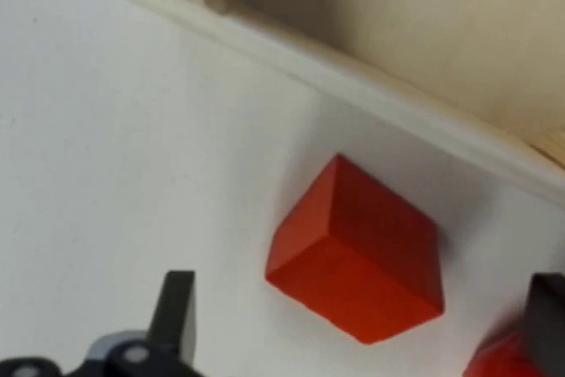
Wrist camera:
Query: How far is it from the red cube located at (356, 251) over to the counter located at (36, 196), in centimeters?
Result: The distance is about 10.1 centimeters.
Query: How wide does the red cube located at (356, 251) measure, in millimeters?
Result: Around 51 millimeters across.
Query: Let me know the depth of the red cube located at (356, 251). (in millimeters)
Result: It's 155 millimeters away.
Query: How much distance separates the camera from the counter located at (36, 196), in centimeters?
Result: The camera is 19.3 centimeters from the counter located at (36, 196).
